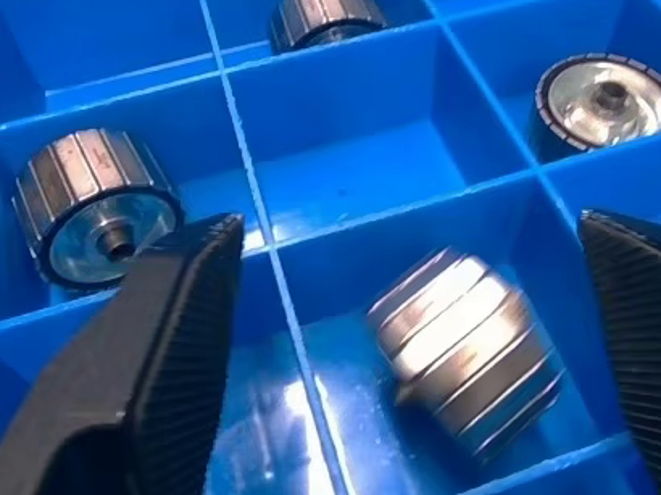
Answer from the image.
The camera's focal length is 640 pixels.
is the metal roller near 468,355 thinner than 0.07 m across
Yep

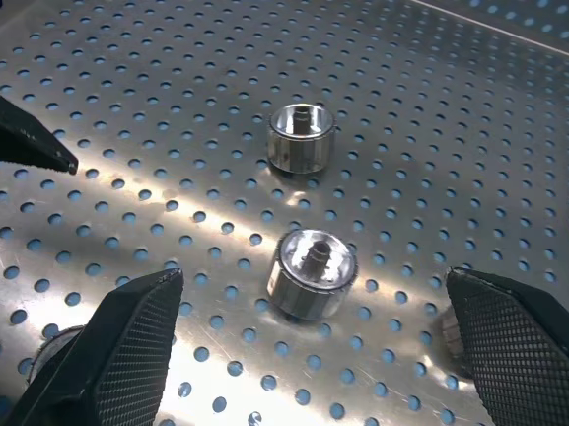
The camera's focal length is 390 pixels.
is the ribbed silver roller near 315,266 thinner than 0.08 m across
Yep

